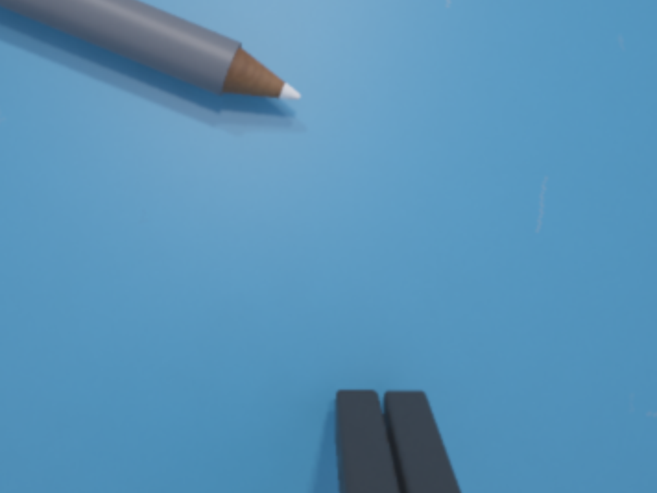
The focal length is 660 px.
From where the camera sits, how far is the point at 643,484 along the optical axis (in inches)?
4.95

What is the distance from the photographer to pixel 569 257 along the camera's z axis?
0.418 ft

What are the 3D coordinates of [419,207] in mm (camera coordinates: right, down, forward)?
(17, -7, 123)

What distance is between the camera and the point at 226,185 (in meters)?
0.118

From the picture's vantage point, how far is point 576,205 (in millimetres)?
129

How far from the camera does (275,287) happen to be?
118 mm

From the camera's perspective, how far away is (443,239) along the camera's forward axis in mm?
124

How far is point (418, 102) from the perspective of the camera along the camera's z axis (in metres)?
0.125

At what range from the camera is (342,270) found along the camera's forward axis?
0.120m

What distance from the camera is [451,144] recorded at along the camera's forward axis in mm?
126
